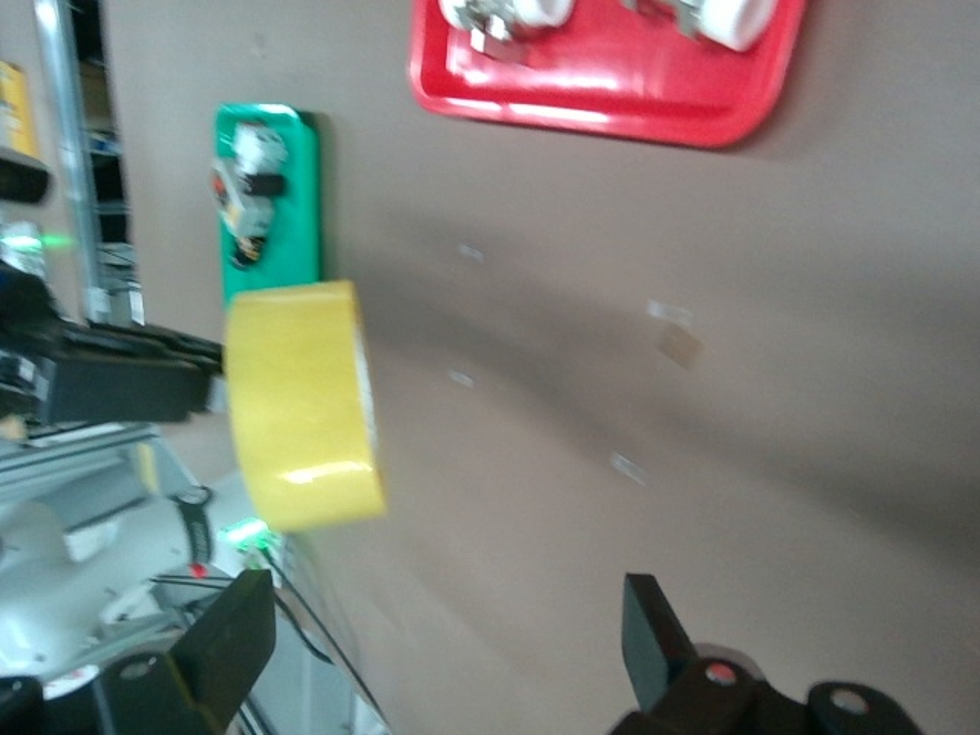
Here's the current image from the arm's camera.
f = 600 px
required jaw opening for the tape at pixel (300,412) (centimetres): 7.0
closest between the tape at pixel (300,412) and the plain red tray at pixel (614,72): tape
